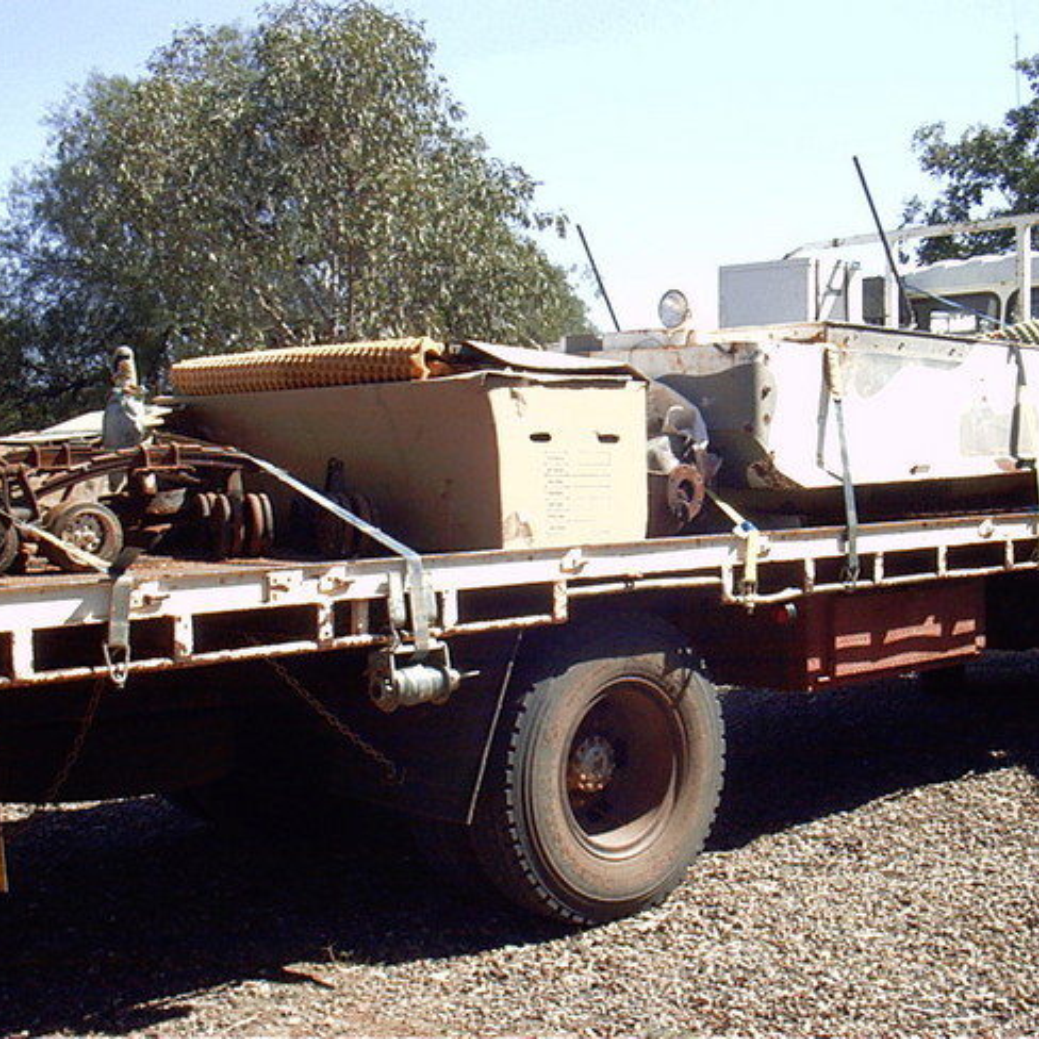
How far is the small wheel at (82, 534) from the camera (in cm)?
410.5
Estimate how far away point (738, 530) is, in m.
5.152
